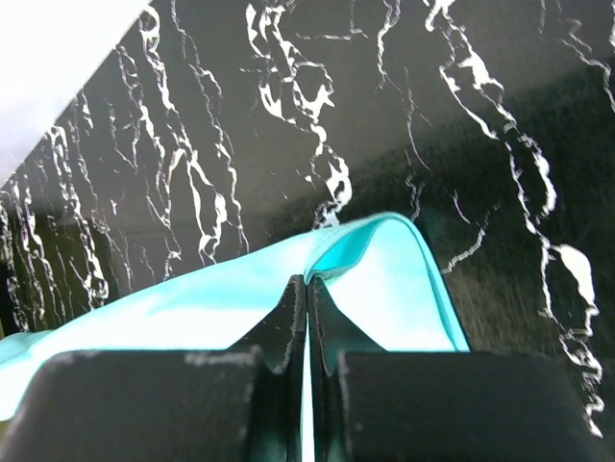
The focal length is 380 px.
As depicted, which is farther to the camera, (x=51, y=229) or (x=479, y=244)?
(x=51, y=229)

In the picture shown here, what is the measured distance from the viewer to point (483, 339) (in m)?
0.187

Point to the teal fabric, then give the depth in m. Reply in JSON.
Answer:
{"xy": [404, 279], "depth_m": 0.202}

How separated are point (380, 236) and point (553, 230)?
3.14 inches

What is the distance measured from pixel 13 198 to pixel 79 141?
0.747 ft

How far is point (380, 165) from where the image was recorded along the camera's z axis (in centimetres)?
20.8

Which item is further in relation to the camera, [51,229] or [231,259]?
[51,229]

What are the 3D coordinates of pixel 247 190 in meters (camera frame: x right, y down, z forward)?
(-0.046, -0.032, 0.269)

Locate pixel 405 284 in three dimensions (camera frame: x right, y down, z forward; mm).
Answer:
(50, 26, 202)

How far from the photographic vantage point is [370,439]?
3.0 cm

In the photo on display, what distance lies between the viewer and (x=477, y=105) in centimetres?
17.7

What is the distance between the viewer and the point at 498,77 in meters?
0.170

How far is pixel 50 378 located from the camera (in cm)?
3.3

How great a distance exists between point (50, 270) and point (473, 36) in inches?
21.51

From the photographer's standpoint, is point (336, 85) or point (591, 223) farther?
point (336, 85)

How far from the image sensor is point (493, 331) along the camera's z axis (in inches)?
7.24

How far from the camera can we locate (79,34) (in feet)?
1.052

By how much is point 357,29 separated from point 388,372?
21.5 cm
